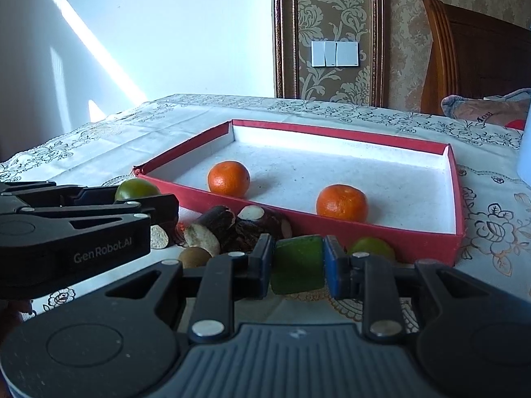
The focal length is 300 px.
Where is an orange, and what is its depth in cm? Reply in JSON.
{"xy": [343, 202], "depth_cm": 24.5}
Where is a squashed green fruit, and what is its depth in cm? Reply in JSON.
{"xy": [135, 187], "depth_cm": 18.3}
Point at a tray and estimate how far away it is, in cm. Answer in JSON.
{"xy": [406, 178], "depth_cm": 33.7}
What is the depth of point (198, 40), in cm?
93.0
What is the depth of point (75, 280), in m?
0.085
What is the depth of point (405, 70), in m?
1.165
